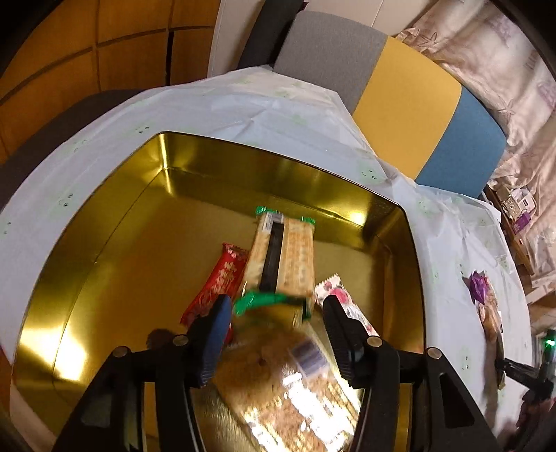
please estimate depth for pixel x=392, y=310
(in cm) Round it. Measured from the camera, pixel x=392, y=310 is 16 centimeters away.
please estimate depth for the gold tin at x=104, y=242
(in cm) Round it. Measured from the camera, the gold tin at x=104, y=242 is 15 centimeters away.
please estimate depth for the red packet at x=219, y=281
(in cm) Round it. Measured from the camera, the red packet at x=219, y=281 is 14 centimeters away.
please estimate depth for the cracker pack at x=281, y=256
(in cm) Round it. Measured from the camera, the cracker pack at x=281, y=256 is 15 centimeters away.
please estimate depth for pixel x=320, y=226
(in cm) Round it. Measured from the camera, pixel x=320, y=226 is 21 centimeters away.
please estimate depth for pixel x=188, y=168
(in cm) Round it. Measured from the camera, pixel x=188, y=168 is 21 centimeters away.
